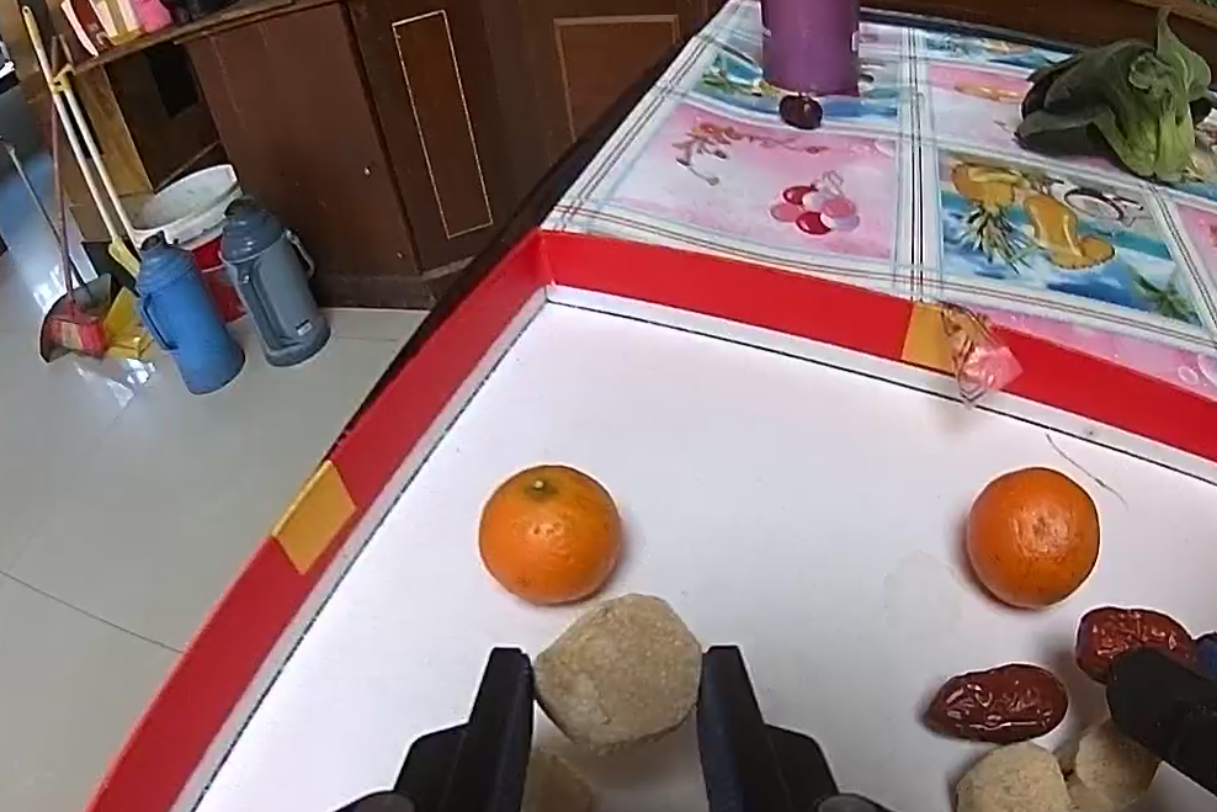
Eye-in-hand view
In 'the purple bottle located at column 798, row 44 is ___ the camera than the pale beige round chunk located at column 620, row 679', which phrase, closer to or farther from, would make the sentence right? Farther from.
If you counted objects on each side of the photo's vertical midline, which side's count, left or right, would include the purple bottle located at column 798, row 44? Right.
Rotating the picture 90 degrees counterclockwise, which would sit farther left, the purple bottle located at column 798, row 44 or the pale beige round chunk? The purple bottle.
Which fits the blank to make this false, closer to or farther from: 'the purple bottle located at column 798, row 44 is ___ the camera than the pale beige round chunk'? Closer to.
